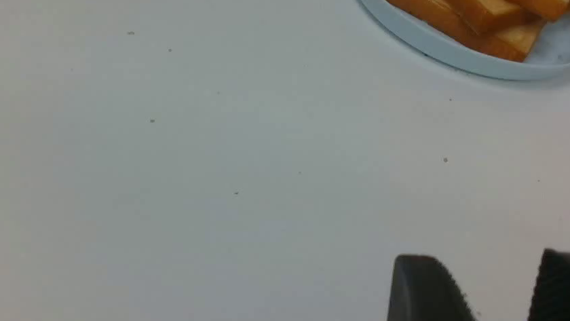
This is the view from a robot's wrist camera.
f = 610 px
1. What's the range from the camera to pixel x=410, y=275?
Roughly 108 mm from the viewpoint.
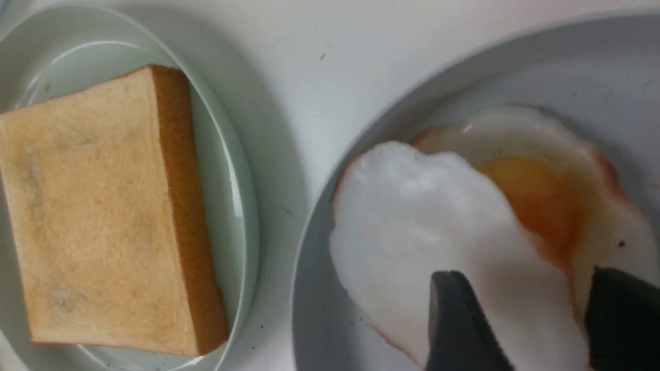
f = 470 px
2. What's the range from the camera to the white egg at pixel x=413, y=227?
Roughly 134 mm from the viewpoint.
